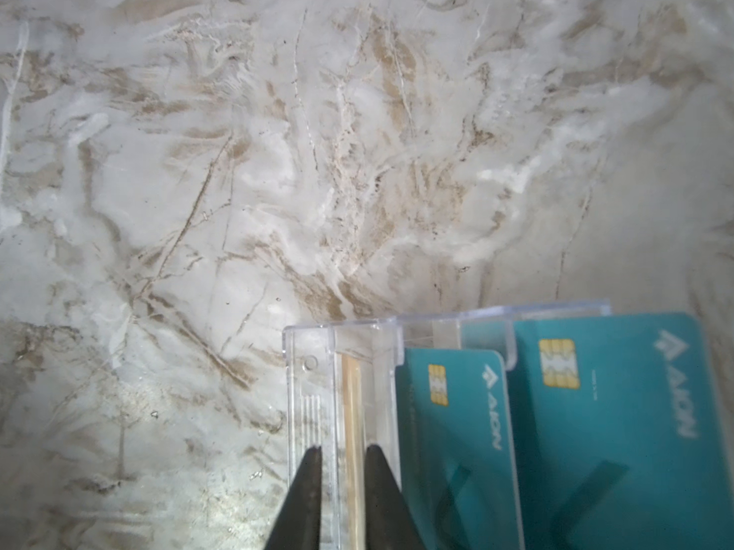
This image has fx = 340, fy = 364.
Query: what depth is the spot at [259, 395] at
(A) 17.5 cm
(B) 49.3 cm
(C) 29.4 cm
(D) 10.5 cm
Result: A
Query: Is the spot at [368, 318] nearer the camera than the spot at [455, 419], or is it the reverse?
(A) the spot at [455, 419]
(B) the spot at [368, 318]
Result: A
Query: Give me the depth of the spot at [558, 253].
(A) 18.1 cm
(B) 10.5 cm
Result: A
Query: I'd like the distance from the camera to the spot at [286, 473].
(A) 8.3 cm
(B) 16.9 cm
(C) 4.1 cm
Result: B
